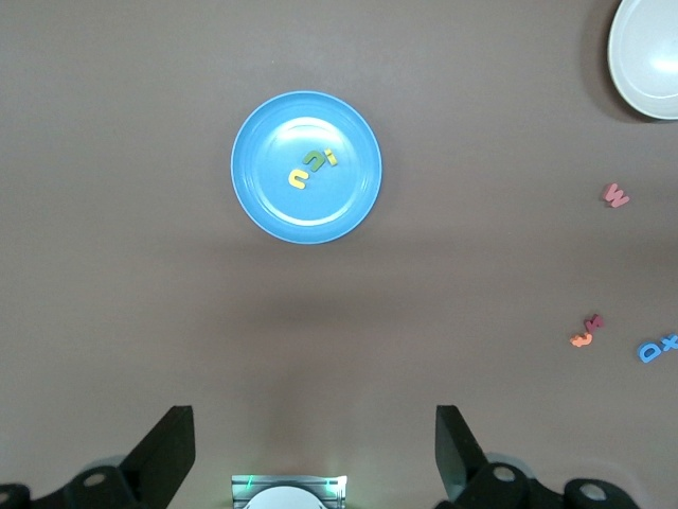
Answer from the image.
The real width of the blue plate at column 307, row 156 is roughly 20 cm.
